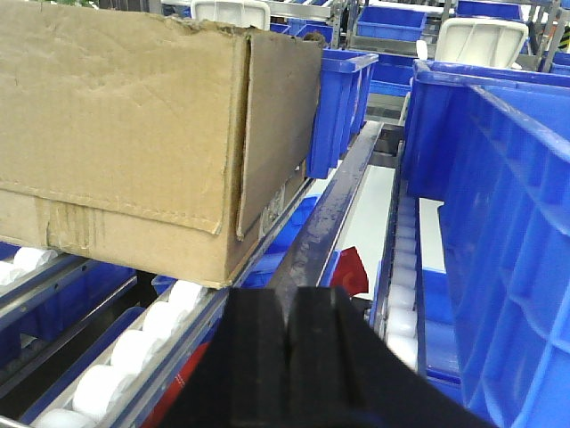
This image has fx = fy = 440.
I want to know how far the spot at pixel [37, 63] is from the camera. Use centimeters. 31.5cm
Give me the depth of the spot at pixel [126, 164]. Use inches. 12.7in
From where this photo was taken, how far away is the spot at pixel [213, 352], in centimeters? 8.6cm
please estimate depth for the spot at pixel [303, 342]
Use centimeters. 9.0cm
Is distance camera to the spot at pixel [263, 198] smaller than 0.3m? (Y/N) N
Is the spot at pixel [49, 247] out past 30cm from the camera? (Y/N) Y
